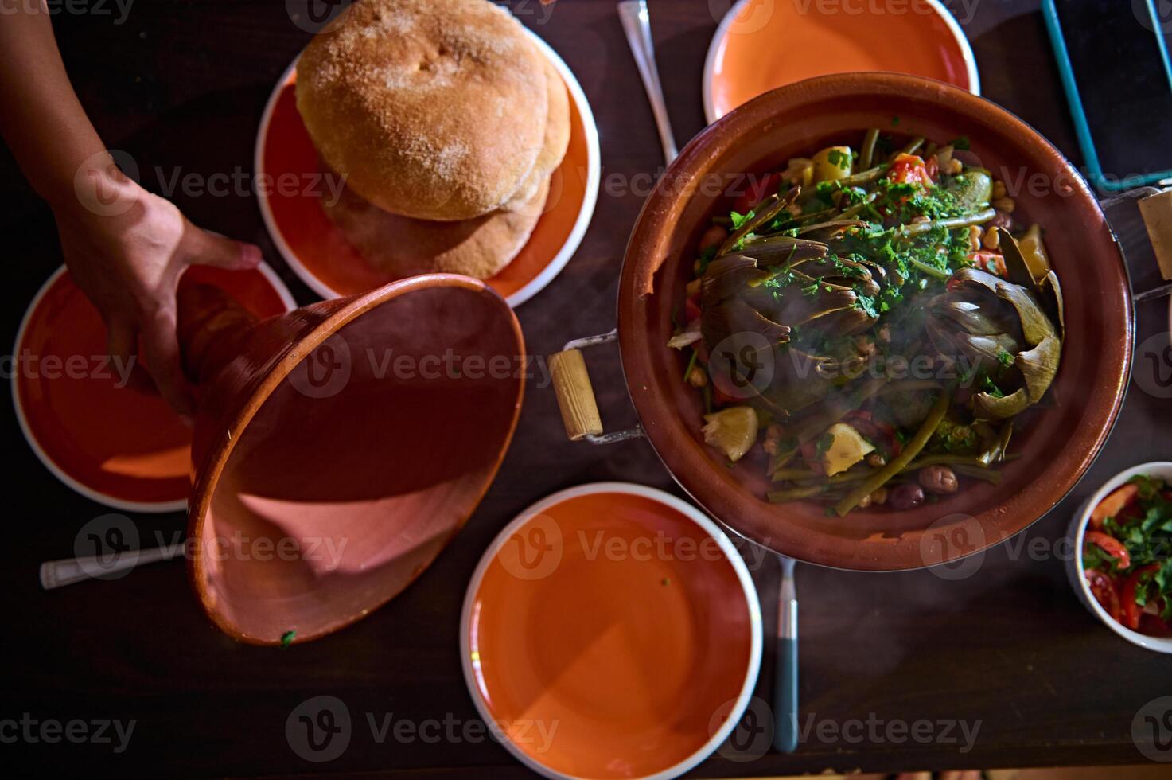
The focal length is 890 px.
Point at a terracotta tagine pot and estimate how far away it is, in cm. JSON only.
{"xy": [341, 447], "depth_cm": 56.2}
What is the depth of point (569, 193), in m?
0.64
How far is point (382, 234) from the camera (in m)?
0.61
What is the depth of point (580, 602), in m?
0.65
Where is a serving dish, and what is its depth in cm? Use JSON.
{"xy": [800, 134], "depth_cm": 52.3}
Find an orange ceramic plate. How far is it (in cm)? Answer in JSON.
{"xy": [342, 258], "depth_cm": 62.2}
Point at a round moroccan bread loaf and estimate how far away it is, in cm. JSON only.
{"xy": [435, 237], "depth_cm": 60.1}
